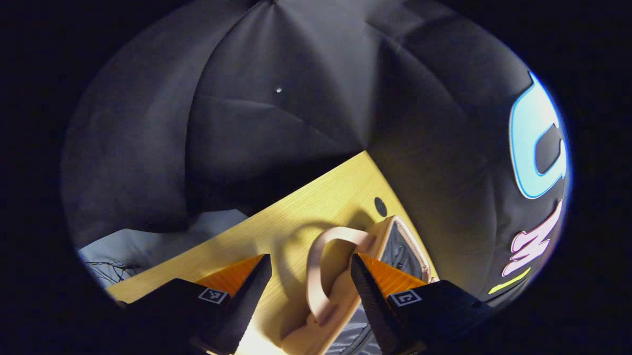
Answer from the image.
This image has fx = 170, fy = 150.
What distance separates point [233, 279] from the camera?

0.085 meters

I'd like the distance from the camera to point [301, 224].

0.234 meters

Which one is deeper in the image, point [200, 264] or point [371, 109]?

point [371, 109]

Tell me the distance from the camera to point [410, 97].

0.313 meters

